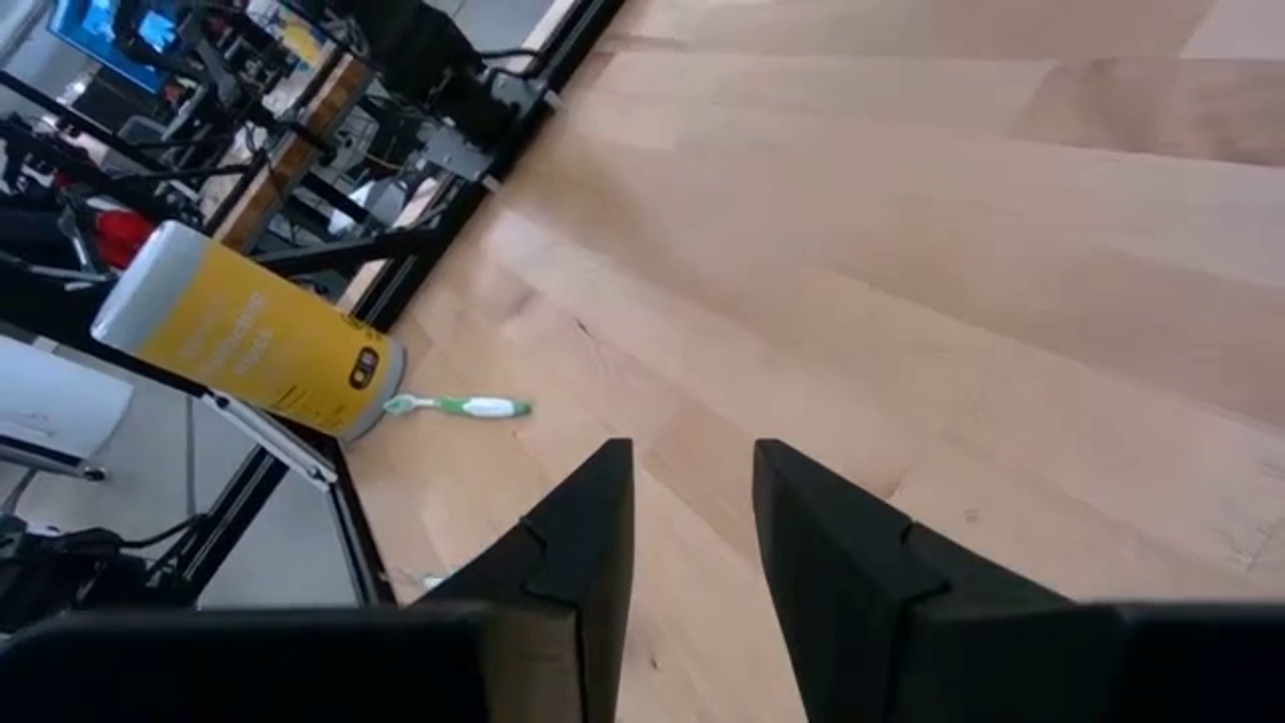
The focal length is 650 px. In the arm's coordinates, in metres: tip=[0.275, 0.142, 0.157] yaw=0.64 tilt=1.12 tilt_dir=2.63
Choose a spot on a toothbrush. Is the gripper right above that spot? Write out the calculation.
Toothbrush: at (484, 408)
Going straight down, the gripper lands at: (1006, 639)
Gap right in the image ~ -0.300 m
Gap up in the image ~ 0.195 m
Image right, in the arm's axes = (cos(yaw), sin(yaw)) = (cos(0.64), sin(0.64)) = (0.802, 0.597)
Image up, in the arm's axes = (-sin(yaw), cos(yaw)) = (-0.597, 0.802)
Move = gap right * image right + gap up * image up = -0.300 * (0.802, 0.597) + 0.195 * (-0.597, 0.802) = (-0.357, -0.023) m
Goal = tip + move = (0.275, 0.142) + (-0.357, -0.023) = (-0.082, 0.119) m
Distance to move = sqrt((-0.357)**2 + (-0.023)**2) = 0.358 m
Lined up (within 0.02 m)? 0.358 >= 0.02, so no
